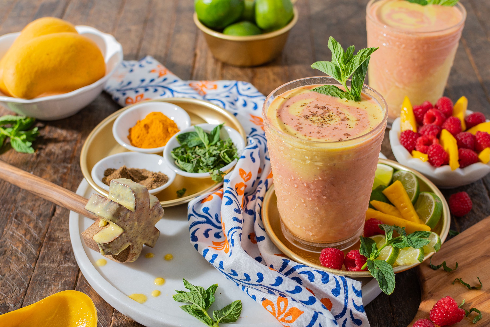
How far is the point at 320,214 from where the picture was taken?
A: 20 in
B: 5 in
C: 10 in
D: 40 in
A: 20 in

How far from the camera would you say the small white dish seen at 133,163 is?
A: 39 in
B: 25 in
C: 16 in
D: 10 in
B: 25 in

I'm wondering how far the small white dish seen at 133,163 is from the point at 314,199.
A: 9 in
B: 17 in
A: 9 in

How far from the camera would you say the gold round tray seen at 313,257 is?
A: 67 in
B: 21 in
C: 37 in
B: 21 in

